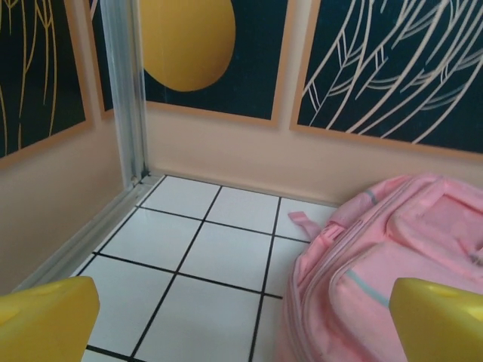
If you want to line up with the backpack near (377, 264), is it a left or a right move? Right, I think.
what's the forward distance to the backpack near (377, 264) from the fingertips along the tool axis 6.5in ahead.
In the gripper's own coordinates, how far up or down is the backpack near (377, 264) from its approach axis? Go 5.3in down.
